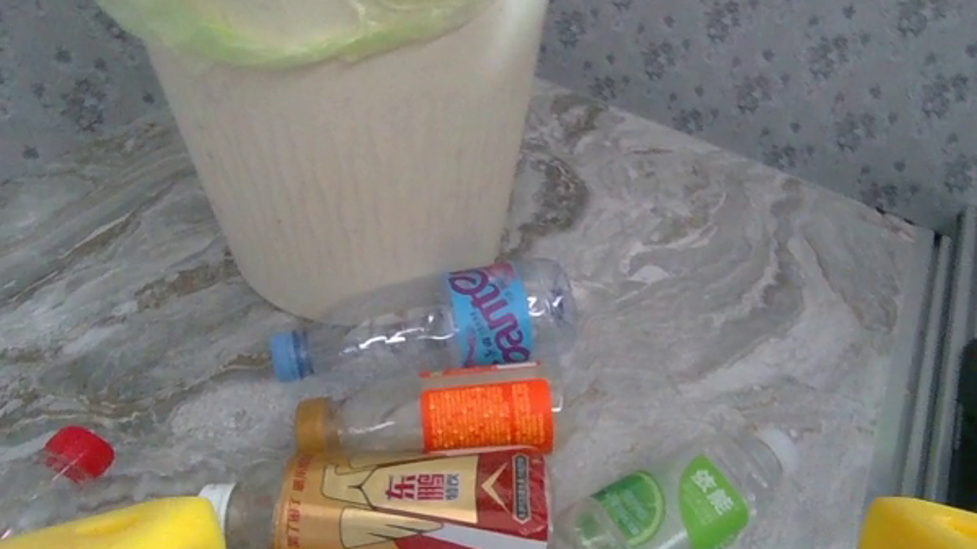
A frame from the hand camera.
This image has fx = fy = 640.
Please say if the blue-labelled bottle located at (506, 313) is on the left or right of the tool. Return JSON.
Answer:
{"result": "left"}
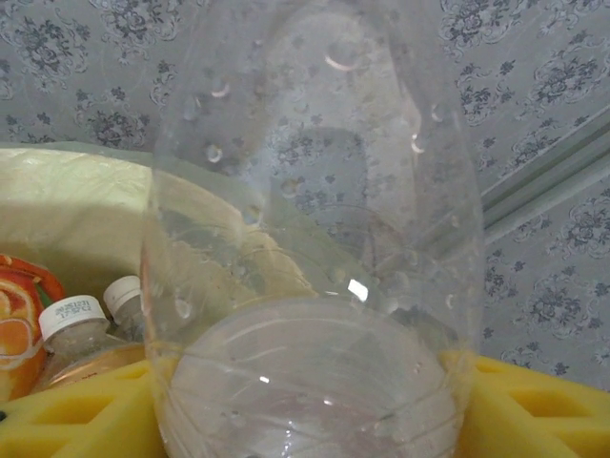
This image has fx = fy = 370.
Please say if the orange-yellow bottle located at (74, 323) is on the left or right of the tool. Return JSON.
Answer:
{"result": "left"}
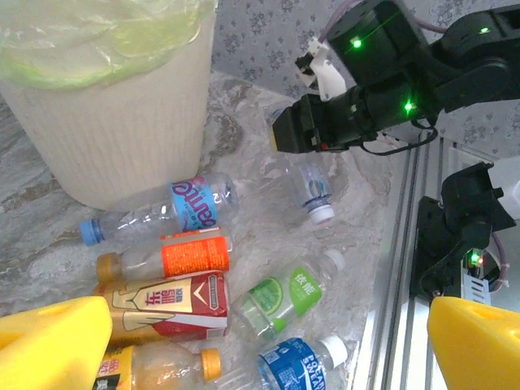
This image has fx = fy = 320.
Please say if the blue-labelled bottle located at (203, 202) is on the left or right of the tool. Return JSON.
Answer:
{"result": "left"}
